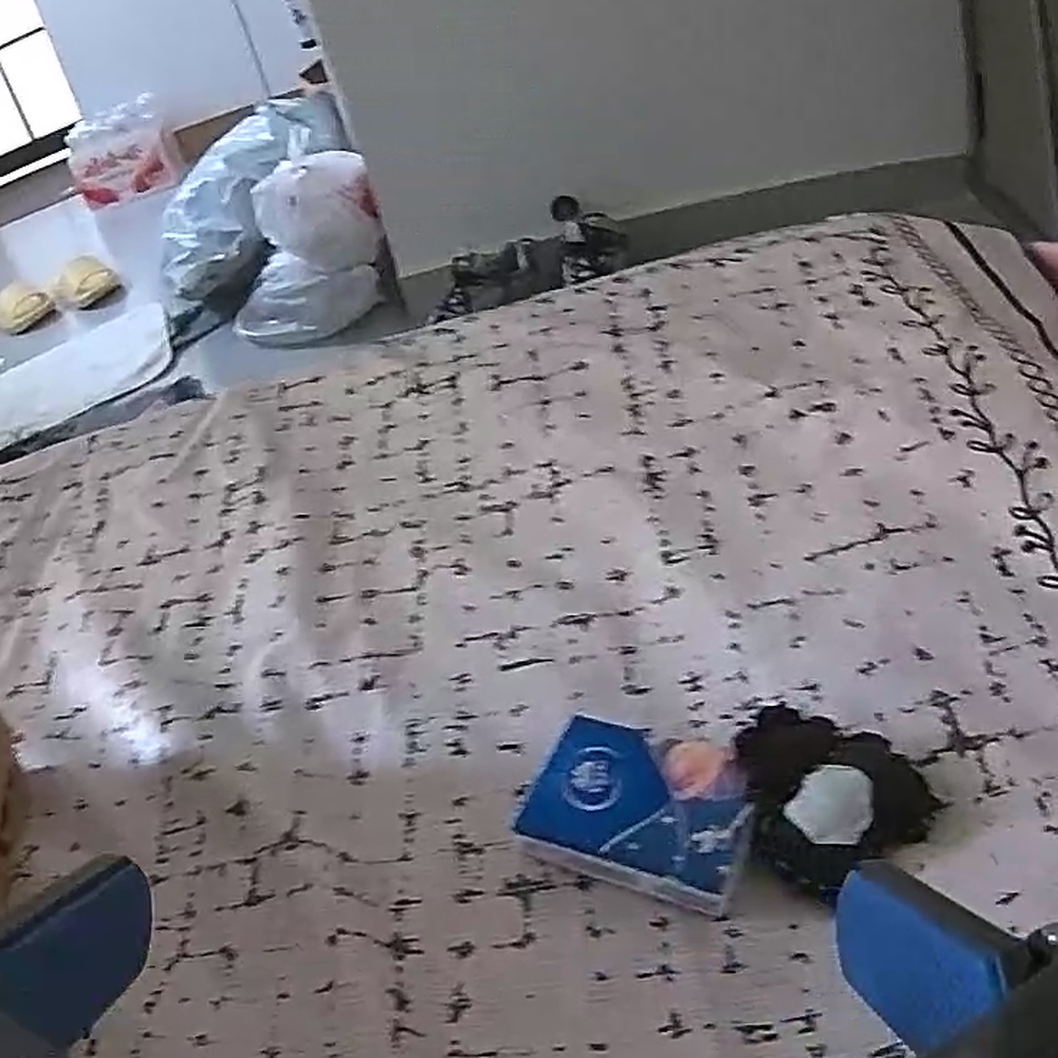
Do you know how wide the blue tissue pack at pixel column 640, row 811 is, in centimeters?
7.0
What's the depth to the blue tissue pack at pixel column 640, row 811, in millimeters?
331
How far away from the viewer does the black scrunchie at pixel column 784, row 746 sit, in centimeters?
33.5
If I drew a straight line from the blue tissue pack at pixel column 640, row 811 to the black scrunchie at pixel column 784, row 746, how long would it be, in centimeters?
5.1
